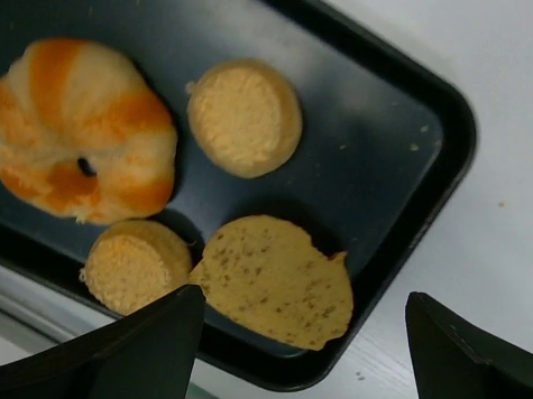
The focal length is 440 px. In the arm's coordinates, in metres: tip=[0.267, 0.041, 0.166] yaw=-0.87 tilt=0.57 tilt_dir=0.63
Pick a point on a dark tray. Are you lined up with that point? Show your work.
Dark tray: pixel (376, 144)
Spot straight below the gripper: (303, 203)
Error right in the picture ≈ 0.047 m
Error up in the picture ≈ 0.039 m
Picture right, in the arm's axes = (cos(yaw), sin(yaw)) = (cos(-0.87), sin(-0.87)) = (0.645, -0.764)
Picture up, in the arm's axes = (-sin(yaw), cos(yaw)) = (0.764, 0.645)
Move = error right · picture right + error up · picture up = 0.047 · (0.645, -0.764) + 0.039 · (0.764, 0.645) = (0.060, -0.011) m
New position = tip + move = (0.267, 0.041) + (0.060, -0.011) = (0.327, 0.030) m
Length of the move = √(0.060² + (-0.011)²) = 0.061 m
Lined up (within 0.02 m)? 0.061 ≥ 0.02, so no
